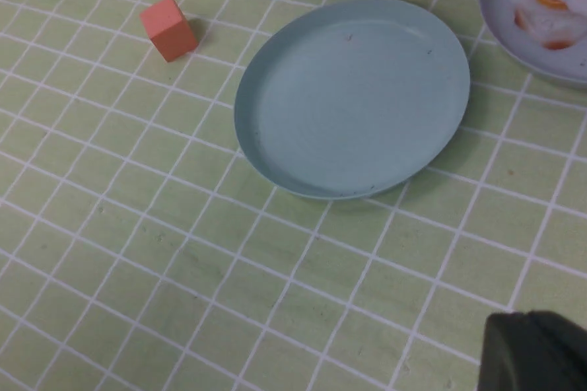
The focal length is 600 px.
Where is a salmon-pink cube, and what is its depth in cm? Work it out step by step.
Pixel: (163, 18)
Edges: (154, 4), (182, 54)
Apparent size = sqrt((182 - 154)^2 + (54 - 4)^2) = 57 px
Actual size: about 5.0 cm
Depth = focal length * actual size / apparent size = 600 * 5.0 / 57 = 52.6 cm
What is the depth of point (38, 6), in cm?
65.4
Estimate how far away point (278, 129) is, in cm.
49.2
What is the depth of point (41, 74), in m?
0.607
